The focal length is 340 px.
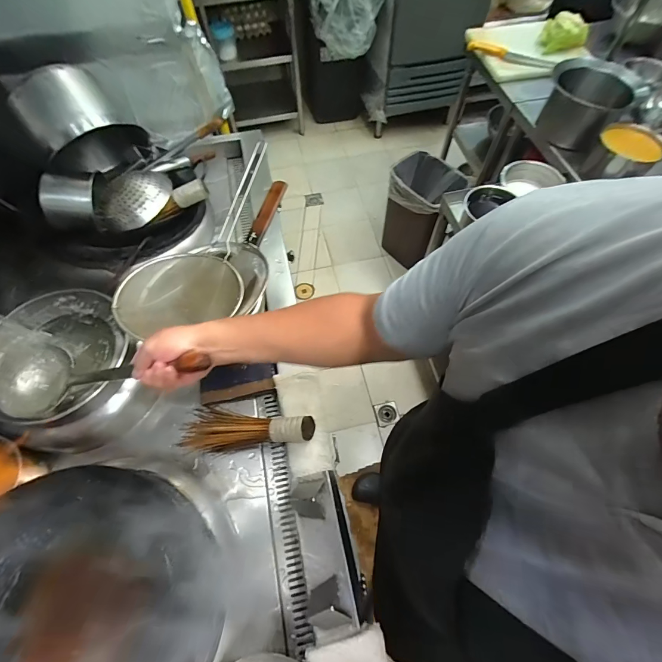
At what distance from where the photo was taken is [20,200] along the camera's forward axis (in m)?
0.876

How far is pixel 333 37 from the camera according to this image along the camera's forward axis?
195.1cm

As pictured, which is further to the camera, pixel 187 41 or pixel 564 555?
pixel 187 41

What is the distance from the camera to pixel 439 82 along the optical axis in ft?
7.600

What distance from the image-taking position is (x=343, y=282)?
6.241ft

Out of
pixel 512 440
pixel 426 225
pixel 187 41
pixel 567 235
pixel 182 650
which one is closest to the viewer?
pixel 567 235

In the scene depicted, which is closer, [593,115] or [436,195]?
[593,115]

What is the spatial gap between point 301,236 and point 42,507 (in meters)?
1.712

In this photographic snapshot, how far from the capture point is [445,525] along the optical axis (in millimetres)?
316

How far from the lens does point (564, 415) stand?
0.731ft

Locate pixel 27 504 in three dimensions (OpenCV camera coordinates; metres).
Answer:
(-0.508, 0.291, 0.570)

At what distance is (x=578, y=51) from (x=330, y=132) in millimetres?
1420

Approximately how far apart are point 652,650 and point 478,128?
2002 mm

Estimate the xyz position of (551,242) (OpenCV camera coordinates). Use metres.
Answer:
(0.144, -0.058, 0.222)

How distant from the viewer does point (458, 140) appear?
174.5 centimetres

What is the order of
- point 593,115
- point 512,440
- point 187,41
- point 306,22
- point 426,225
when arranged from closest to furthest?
1. point 512,440
2. point 187,41
3. point 593,115
4. point 426,225
5. point 306,22

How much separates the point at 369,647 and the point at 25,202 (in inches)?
48.94

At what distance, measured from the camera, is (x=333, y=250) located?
207.8 cm

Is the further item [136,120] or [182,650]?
[136,120]

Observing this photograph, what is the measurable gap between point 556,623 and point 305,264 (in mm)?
1921

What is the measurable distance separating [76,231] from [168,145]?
0.528 meters

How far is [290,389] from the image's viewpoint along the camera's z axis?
2.575ft

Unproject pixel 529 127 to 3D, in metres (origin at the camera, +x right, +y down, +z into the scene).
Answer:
(0.767, -0.785, 1.312)
